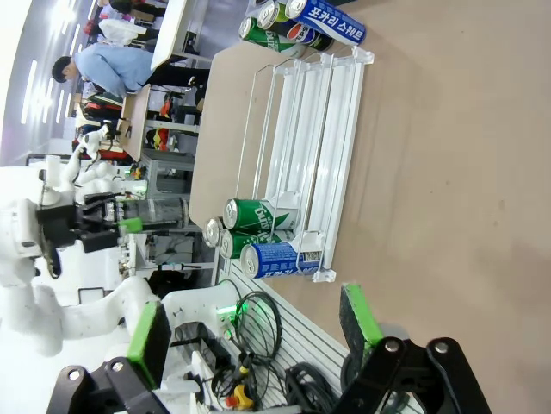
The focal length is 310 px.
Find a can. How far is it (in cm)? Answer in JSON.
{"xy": [263, 260], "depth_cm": 44.8}
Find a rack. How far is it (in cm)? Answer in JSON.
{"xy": [312, 109], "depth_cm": 55.5}
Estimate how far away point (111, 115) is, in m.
3.526
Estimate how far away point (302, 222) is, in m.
0.569
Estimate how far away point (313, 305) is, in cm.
55.5
